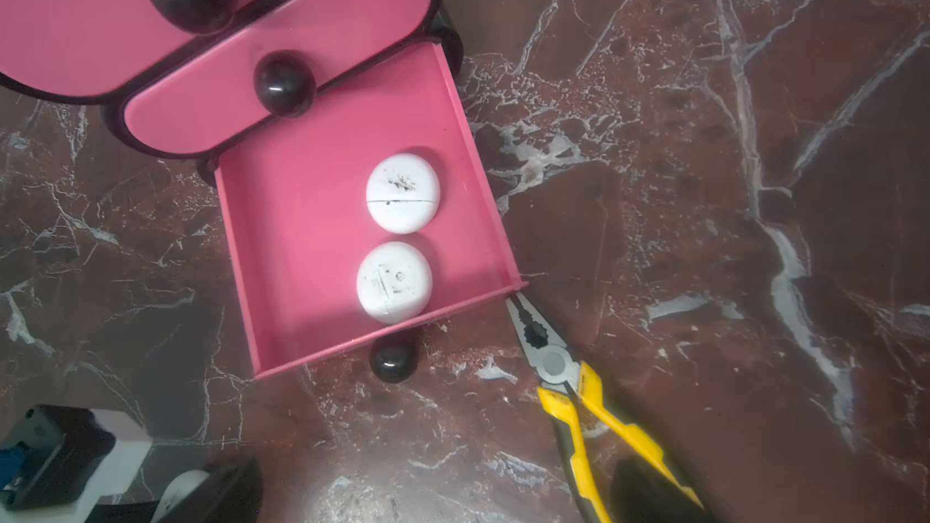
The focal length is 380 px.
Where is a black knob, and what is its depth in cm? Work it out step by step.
Position in the image: (284, 82)
Edges: (258, 98), (311, 72)
Apparent size = √((311 - 258)² + (98 - 72)²) = 59 px
Real size ≈ 2.9 cm
Depth = focal length · real size / apparent size = 380 · 2.9 / 59 = 18.7 cm
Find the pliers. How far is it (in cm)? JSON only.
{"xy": [570, 380], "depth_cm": 21.3}
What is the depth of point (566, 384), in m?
0.214
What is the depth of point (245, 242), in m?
0.258
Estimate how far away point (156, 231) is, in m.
0.321
